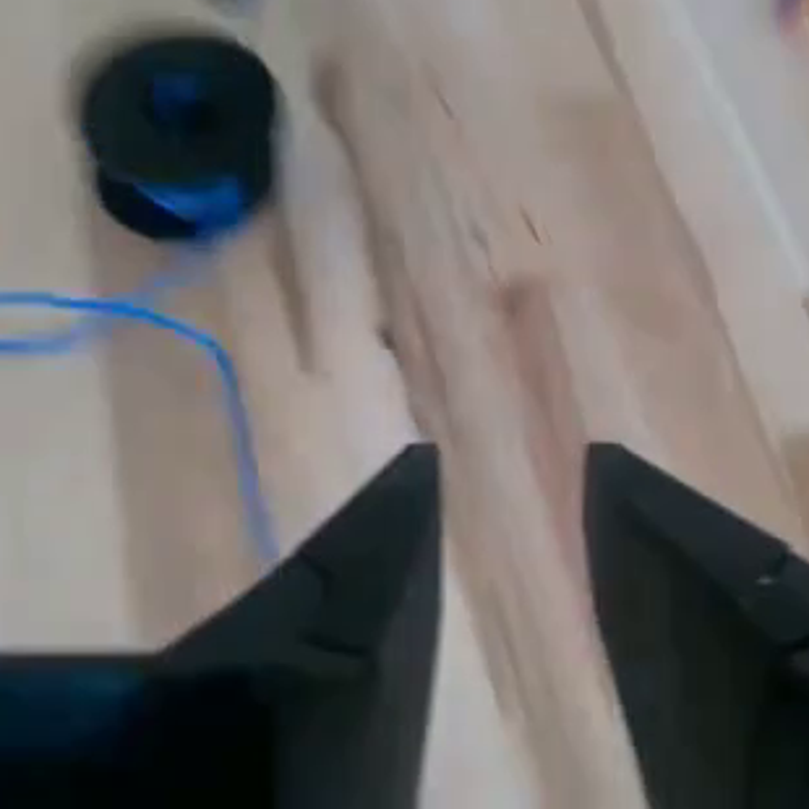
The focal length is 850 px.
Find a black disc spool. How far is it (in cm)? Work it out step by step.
Position in the image: (181, 92)
Edge pixels: (178, 37), (178, 238)
Size in pixels = 238 - 37 = 201 px
Real size ~ 6.9 cm
Distance = focal length * real size / size in pixels = 850 * 6.9 / 201 = 29.2 cm
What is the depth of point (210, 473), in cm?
26.9
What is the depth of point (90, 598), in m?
0.247
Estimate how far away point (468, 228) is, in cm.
32.6
